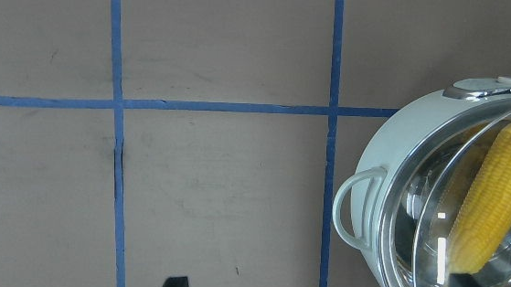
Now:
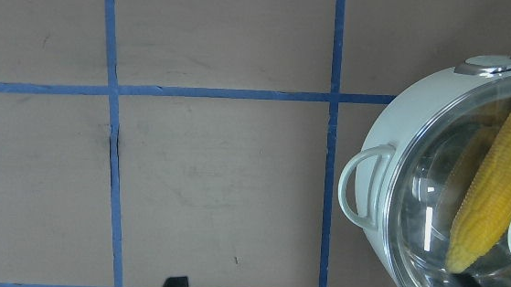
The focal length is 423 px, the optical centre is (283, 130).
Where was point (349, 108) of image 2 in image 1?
[348, 121]
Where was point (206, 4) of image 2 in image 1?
[209, 22]
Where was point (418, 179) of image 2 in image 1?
[412, 196]
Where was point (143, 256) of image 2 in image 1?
[145, 265]
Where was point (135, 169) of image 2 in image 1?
[139, 181]
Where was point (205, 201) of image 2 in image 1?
[206, 213]
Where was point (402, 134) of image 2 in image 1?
[394, 157]
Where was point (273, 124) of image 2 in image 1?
[273, 139]
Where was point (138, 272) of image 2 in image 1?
[140, 281]
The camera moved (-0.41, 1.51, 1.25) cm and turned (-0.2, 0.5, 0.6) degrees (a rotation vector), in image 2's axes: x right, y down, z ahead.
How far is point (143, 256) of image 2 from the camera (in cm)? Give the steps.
Match in image 1: (145, 265)
Lens distortion: small
With the camera's turn undone = (145, 265) rotated by (0.2, -0.5, -0.6) degrees = (142, 265)
Parallax in y = 265 - 256 = 9 px, too small to triangulate
Depth by eye ≈ 48.7 cm
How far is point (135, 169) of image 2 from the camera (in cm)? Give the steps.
Match in image 1: (139, 181)
Lens distortion: small
With the camera's turn undone = (139, 181) rotated by (0.2, -0.5, -0.6) degrees = (135, 181)
Parallax in y = 181 - 169 = 12 px
Pixels from centre = 181 - 130 = 51 px
Depth = (focal length * move down - pixels from centre * move ahead) / parallax = (423 * 1.51 - 51 * 1.25) / 12 = (638.73 - 63.75) / 12 = 574.98 / 12 = 47.9 cm
